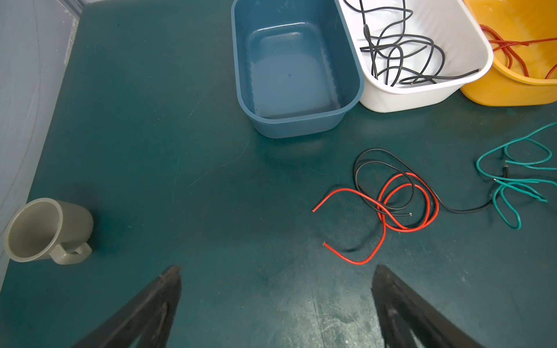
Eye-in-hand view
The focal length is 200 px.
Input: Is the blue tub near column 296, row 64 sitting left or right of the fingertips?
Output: right
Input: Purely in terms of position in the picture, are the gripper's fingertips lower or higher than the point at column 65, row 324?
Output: higher
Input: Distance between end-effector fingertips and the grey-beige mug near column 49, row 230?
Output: 13.5 inches
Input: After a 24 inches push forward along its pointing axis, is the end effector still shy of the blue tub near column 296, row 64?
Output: no
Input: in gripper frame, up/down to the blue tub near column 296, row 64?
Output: up: 3.4 inches
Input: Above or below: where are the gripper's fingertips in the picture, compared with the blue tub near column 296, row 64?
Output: below
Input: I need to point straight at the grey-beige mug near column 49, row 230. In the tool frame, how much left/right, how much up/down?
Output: left: 11.7 inches / down: 3.9 inches
